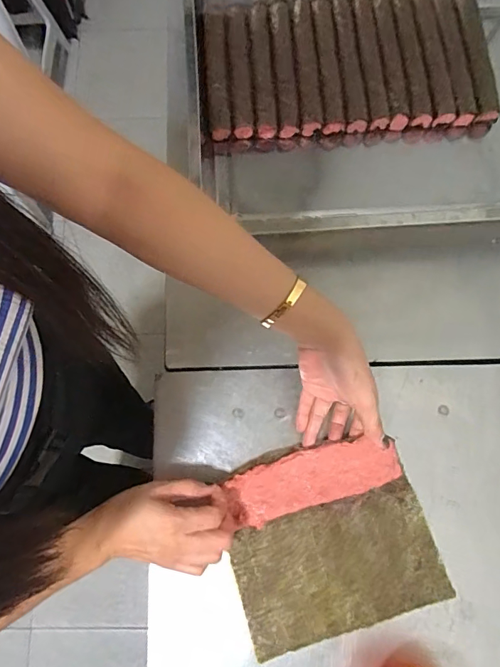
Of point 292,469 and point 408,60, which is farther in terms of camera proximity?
point 408,60

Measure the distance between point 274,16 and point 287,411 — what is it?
1.735 ft

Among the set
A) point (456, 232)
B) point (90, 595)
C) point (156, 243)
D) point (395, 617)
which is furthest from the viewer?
point (90, 595)

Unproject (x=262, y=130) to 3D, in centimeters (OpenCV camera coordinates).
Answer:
(1.5, -26.0, 58.1)

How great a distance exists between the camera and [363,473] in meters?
0.461

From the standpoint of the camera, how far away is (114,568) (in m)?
1.150

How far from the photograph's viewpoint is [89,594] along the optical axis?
1.132 meters

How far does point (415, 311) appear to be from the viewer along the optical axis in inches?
20.98

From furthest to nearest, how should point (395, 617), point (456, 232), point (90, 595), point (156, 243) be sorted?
point (90, 595), point (456, 232), point (395, 617), point (156, 243)

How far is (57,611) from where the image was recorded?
3.649 feet

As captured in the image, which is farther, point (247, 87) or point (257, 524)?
point (247, 87)

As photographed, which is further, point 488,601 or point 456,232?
point 456,232

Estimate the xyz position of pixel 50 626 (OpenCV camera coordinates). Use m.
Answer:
(-0.517, 0.756, 1.091)

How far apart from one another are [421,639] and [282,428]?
0.774 feet

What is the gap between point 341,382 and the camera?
390mm

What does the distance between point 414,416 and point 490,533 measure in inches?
5.32

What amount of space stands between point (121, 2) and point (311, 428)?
1915mm

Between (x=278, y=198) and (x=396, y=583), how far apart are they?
0.499m

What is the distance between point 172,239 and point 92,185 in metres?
0.067

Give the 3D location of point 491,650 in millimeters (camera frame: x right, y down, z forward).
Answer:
(229, 303, 433)

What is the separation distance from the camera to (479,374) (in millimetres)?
510

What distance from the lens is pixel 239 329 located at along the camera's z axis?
51.9 cm

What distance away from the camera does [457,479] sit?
1.576 ft
